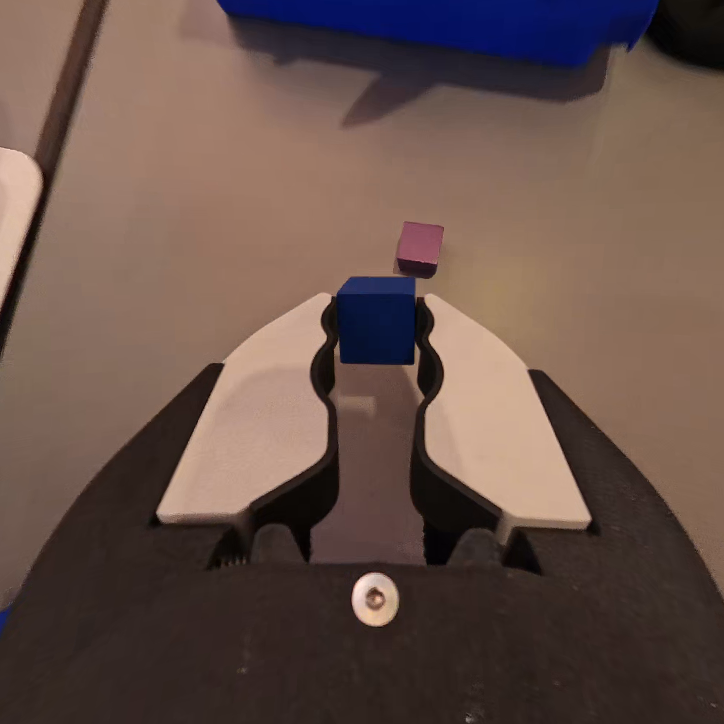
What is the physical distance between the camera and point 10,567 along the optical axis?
29.3 cm

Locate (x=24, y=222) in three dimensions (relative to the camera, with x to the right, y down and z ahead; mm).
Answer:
(-247, -106, 292)

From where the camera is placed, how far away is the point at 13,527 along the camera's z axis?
0.29 meters

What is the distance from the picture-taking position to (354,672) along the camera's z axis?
0.155 feet

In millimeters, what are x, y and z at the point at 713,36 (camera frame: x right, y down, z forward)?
(218, -203, 214)

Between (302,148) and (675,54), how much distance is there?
25.5 centimetres

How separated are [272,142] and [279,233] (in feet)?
0.23

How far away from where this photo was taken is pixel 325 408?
0.08 meters

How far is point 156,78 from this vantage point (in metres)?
0.28

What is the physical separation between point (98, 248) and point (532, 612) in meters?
0.34

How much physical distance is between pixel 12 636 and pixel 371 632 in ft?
0.15

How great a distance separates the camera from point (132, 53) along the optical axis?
0.941 feet

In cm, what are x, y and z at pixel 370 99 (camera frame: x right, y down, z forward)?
(0.7, -18.8, 26.1)

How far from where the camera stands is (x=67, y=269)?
291mm

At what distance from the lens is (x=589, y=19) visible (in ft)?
0.65

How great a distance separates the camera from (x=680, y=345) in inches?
9.13

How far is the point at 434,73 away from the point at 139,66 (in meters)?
0.22
